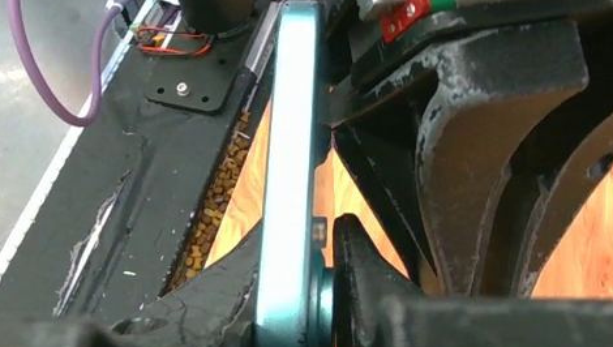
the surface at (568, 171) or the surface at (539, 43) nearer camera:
surface at (539, 43)
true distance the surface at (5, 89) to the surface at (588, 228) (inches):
19.2
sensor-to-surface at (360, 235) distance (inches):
4.7
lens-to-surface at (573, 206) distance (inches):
5.0
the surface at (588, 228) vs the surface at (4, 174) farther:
surface at (4, 174)
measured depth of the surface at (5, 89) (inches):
19.6
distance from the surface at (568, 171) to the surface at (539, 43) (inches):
1.9
